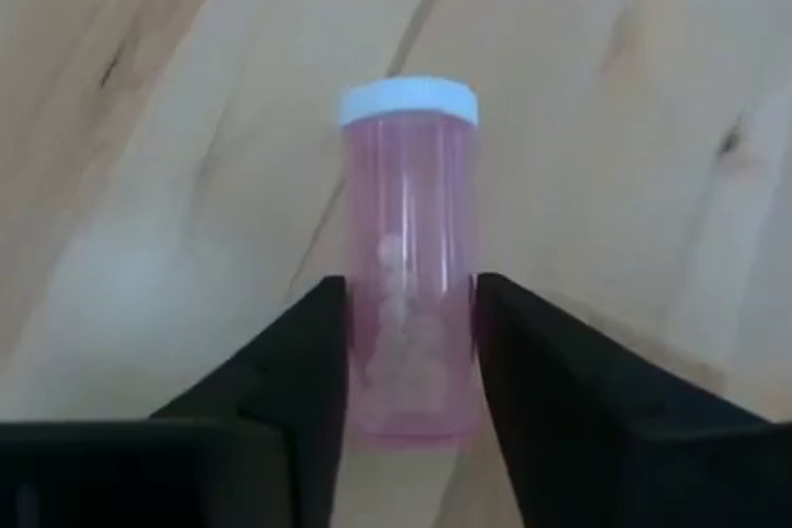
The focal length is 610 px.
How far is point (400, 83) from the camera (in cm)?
10.7
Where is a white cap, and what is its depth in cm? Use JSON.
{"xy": [408, 103], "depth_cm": 10.7}
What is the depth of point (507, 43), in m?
0.134
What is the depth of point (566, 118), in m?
0.132
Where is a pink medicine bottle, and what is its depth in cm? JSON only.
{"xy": [408, 247], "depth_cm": 10.5}
